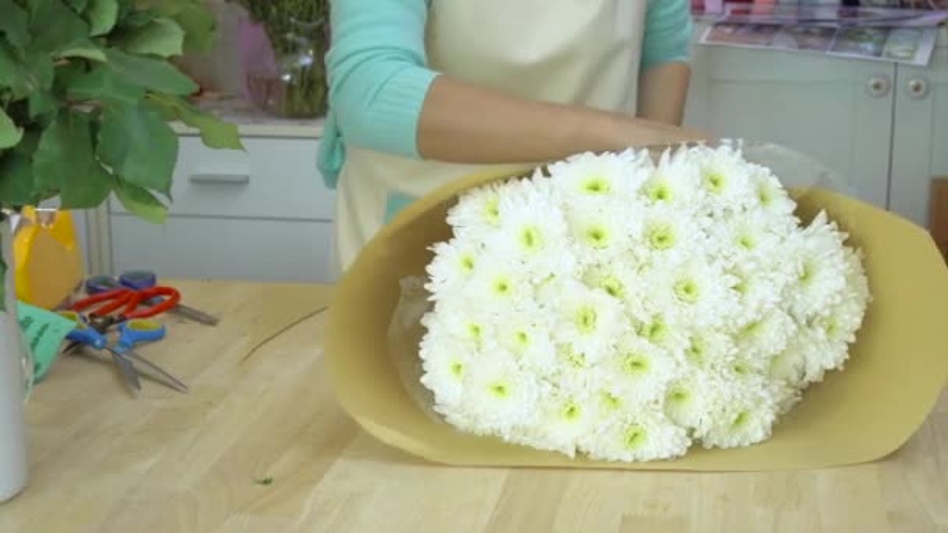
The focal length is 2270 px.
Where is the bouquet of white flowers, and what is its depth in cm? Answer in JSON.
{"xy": [635, 304], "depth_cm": 192.0}
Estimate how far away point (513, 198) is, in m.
1.962
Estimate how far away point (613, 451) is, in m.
1.951
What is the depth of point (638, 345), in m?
1.919
